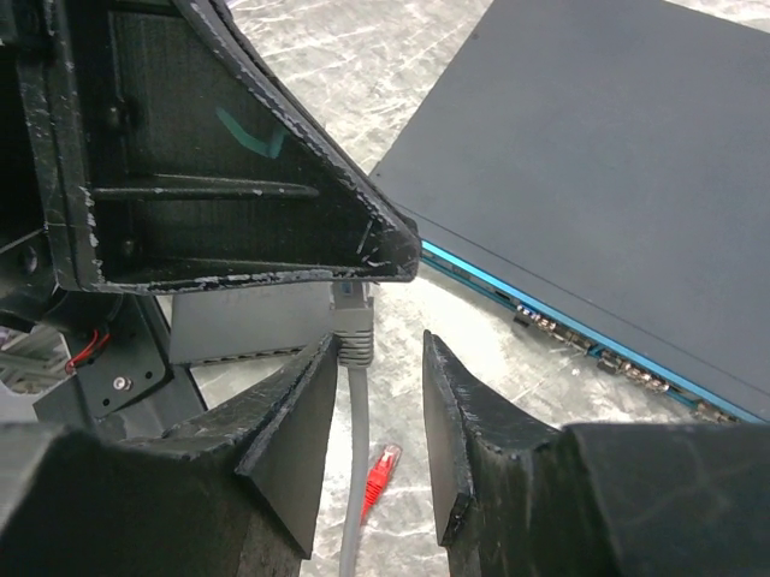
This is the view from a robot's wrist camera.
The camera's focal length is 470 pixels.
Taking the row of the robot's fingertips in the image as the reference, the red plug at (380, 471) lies below it.
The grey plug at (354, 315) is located 12 millimeters from the end effector's fingertips.
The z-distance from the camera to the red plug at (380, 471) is 340 millimeters.
